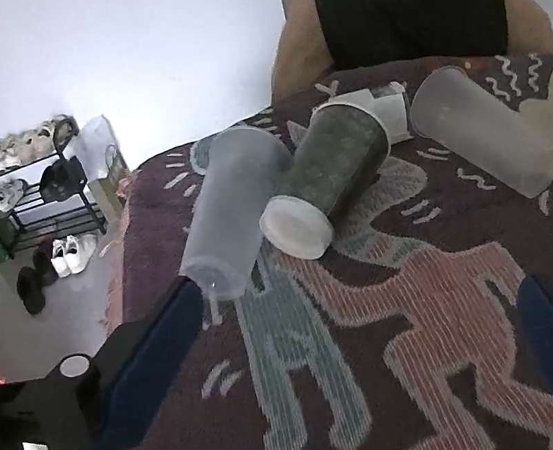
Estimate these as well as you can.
> Which of these is closer to the viewer: the patterned blanket seen at 427,328 or the surface at 69,218?
The patterned blanket seen at 427,328
> Quick one: the dark cover seen at 414,12 or the surface at 276,374, which is farther out from the camera?
The dark cover seen at 414,12
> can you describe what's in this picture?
a gripper is over a dark cloth patterned with colorful figures, with a dark green container and some translucent cup-like containers lying on it, and a shoe rack off to the left.
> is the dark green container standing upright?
no, it's on its side
> Which is closer to the camera if you compare the surface at 318,72 and the dark green cup seen at 338,170?
The dark green cup seen at 338,170
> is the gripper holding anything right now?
no, nothing
> What's the distance between the dark cover seen at 414,12 and the dark green cup seen at 338,170?
385 millimetres
